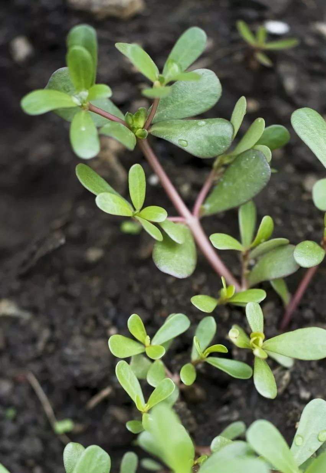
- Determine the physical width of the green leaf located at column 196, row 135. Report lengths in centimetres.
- The estimated width of the green leaf located at column 196, row 135 is 1.1 cm.
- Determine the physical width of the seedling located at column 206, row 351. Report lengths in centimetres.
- The estimated width of the seedling located at column 206, row 351 is 1.9 cm.
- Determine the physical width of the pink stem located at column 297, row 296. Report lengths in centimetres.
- The estimated width of the pink stem located at column 297, row 296 is 0.3 cm.
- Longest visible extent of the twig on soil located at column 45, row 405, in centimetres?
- Along its longest axis, the twig on soil located at column 45, row 405 measures 3.1 cm.
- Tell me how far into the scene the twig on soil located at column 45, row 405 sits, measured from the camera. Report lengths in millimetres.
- Measured from the camera, the twig on soil located at column 45, row 405 is 248 mm away.
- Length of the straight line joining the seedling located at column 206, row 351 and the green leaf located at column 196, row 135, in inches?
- Measured in 3D, the distance from the seedling located at column 206, row 351 to the green leaf located at column 196, row 135 is 2.5 in.
